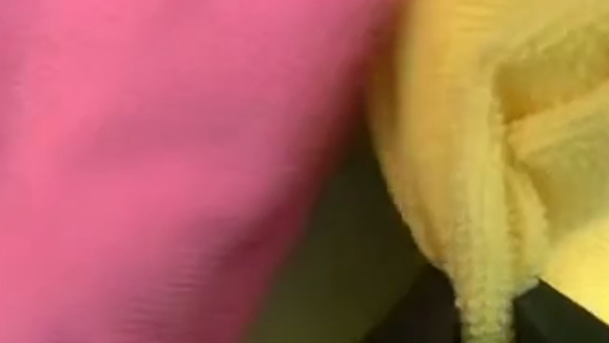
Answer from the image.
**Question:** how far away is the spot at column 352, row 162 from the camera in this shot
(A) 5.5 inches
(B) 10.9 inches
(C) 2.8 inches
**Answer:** A

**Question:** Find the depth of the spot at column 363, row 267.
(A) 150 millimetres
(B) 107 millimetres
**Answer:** A

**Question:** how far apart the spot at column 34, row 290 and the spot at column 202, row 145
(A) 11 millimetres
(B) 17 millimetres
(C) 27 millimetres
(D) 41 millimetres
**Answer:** D

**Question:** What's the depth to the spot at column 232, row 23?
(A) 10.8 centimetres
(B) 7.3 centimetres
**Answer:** A

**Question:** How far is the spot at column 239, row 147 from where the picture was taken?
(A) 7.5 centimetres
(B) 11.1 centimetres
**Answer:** B

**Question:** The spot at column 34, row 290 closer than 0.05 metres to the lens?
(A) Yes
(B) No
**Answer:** B

